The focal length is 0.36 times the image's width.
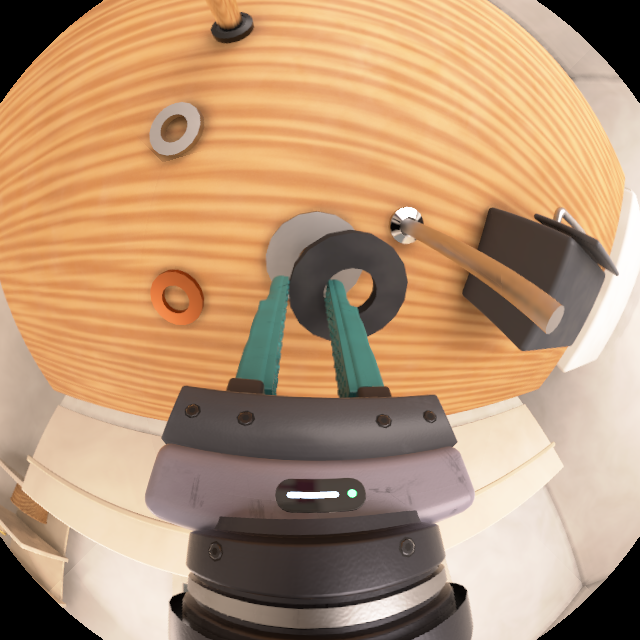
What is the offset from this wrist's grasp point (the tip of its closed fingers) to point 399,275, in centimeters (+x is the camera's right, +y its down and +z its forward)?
(6.7, -1.0, -0.4)

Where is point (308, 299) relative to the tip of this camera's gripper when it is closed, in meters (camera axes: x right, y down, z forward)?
(0.001, 0.008, 0.000)

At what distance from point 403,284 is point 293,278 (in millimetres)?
82

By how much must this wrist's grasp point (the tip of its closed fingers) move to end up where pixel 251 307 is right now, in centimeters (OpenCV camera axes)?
(-7.6, 0.8, 11.3)

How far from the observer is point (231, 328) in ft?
0.959

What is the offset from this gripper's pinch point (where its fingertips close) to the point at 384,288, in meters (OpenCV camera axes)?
(0.057, 0.000, 0.001)

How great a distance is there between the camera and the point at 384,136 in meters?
0.183

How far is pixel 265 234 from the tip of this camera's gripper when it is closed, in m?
0.107

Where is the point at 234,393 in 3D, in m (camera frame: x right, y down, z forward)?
(-0.024, 0.021, 0.061)

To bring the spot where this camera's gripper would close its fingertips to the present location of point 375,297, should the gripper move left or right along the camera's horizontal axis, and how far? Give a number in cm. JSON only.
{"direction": "right", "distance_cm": 5.1}

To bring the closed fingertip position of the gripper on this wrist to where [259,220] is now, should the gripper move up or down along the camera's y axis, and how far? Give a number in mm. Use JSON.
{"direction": "up", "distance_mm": 81}

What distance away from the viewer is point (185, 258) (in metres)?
0.232

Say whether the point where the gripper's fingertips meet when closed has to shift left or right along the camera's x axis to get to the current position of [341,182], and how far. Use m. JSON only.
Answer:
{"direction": "right", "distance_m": 0.031}

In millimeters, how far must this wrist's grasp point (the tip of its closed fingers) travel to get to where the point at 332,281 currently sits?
19

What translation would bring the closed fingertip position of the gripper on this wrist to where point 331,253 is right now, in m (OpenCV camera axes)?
(0.017, -0.021, -0.018)

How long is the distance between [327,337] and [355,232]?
0.280ft

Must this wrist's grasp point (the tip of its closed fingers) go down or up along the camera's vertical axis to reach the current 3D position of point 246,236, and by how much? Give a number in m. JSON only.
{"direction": "up", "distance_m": 0.067}

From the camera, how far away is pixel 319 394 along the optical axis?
1.268 feet

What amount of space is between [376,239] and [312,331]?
85 millimetres

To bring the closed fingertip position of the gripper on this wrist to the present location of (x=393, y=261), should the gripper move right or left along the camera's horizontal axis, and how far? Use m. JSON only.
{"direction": "right", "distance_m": 0.061}
